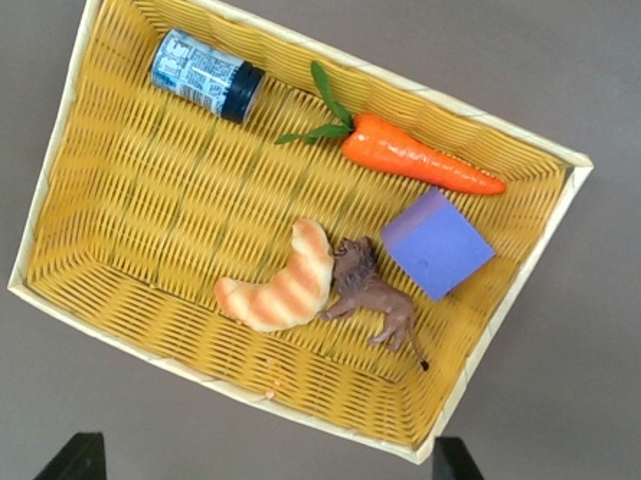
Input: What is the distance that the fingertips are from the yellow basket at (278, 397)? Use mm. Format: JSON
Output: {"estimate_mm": 319}
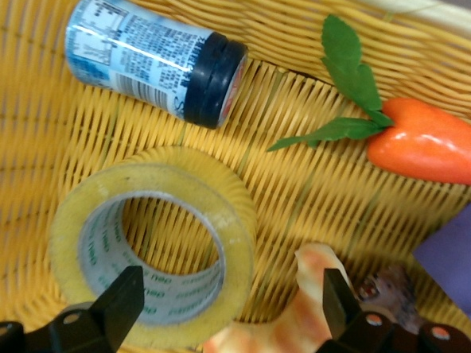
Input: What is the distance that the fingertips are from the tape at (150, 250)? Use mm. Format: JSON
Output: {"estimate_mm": 86}
